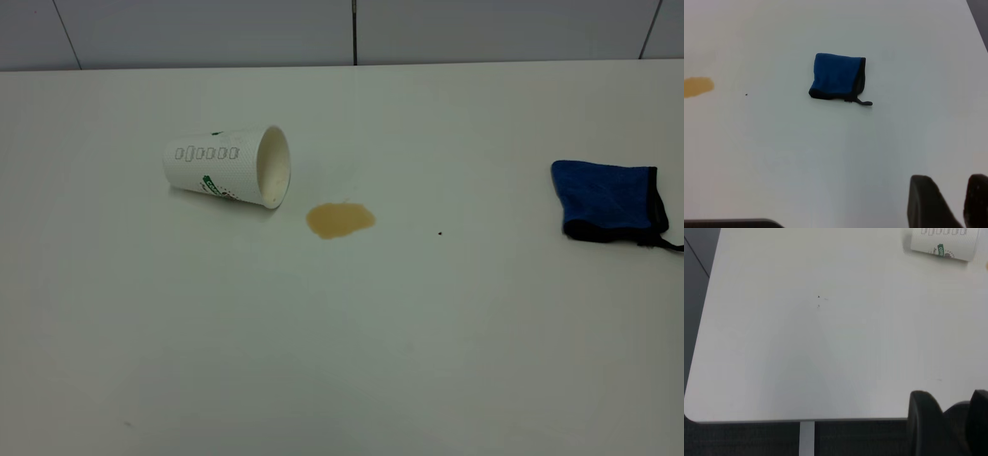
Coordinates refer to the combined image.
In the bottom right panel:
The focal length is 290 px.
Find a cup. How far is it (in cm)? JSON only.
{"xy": [943, 242], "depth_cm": 56.5}
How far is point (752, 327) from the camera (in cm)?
53.4
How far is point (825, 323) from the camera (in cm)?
53.6
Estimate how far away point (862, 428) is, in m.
1.23
